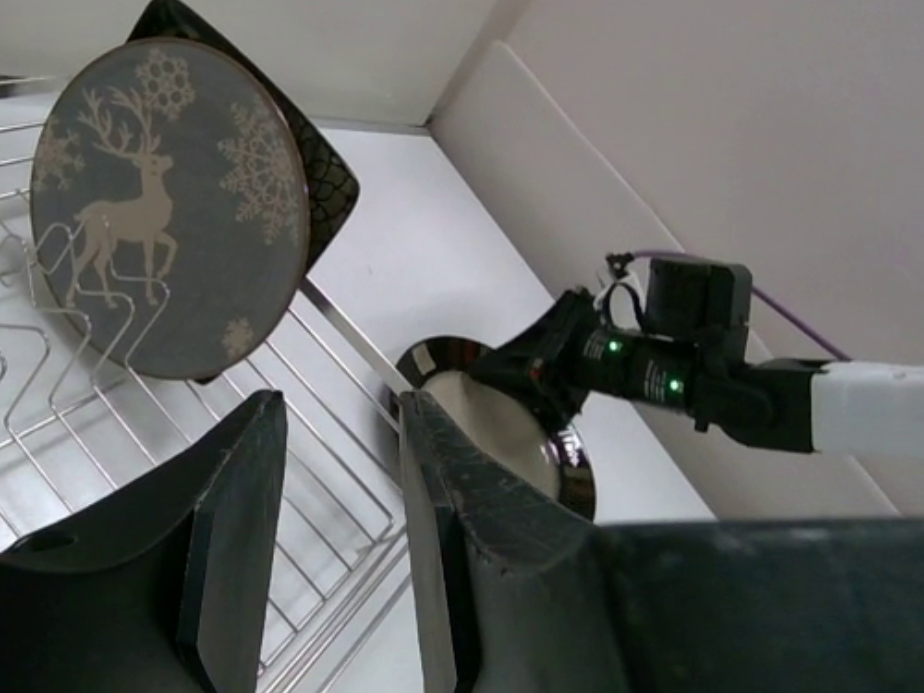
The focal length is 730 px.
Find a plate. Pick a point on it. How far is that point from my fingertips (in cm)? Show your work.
Where the fingertips would meet: at (338, 401), depth ≈ 14.9 cm
Plate: at (167, 182), depth ≈ 45.4 cm
Forward = object depth - fingertip depth = 45.4 - 14.9 = 30.5 cm
Right of the fingertips ≈ -12.0 cm
Down from the fingertips ≈ -10.5 cm
Straight-line distance = √(forward² + right² + down²) = √(30.5² + (-12.0)² + (-10.5)²) = 34.4 cm
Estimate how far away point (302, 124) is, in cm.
41.4
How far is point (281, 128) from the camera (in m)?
0.407
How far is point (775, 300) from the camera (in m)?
0.758
